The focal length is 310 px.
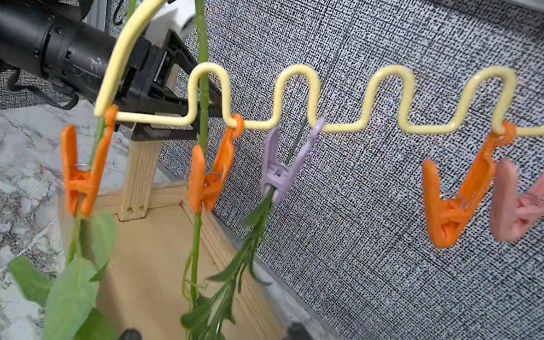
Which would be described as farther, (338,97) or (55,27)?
(338,97)

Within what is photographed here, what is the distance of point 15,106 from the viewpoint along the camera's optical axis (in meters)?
0.647

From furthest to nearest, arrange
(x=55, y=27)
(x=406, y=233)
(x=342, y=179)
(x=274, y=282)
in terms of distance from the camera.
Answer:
(x=274, y=282), (x=342, y=179), (x=406, y=233), (x=55, y=27)

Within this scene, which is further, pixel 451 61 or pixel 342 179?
pixel 342 179

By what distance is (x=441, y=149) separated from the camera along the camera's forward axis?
0.408 metres

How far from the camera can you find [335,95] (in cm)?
46.9

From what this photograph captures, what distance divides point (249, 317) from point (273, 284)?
124mm

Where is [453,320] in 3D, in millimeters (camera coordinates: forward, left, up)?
(434, -219, -176)

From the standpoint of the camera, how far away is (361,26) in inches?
17.01

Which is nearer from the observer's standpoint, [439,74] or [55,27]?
[55,27]

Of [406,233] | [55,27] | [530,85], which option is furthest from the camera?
[406,233]

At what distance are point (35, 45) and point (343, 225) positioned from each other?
43.2 centimetres

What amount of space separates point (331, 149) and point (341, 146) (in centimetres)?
1.4

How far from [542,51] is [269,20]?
0.323 meters

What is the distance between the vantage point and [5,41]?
201mm

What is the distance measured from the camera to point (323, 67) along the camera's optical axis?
18.59 inches

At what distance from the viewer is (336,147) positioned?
18.69 inches

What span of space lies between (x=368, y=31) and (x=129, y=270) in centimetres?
46.1

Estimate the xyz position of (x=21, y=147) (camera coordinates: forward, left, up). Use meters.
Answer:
(0.561, 0.523, 0.045)

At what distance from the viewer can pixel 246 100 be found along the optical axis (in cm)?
56.0

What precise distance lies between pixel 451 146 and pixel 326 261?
0.753ft

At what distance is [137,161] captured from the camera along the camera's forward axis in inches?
17.92

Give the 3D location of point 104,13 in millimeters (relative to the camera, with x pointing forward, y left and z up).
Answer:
(722, 426, 371)
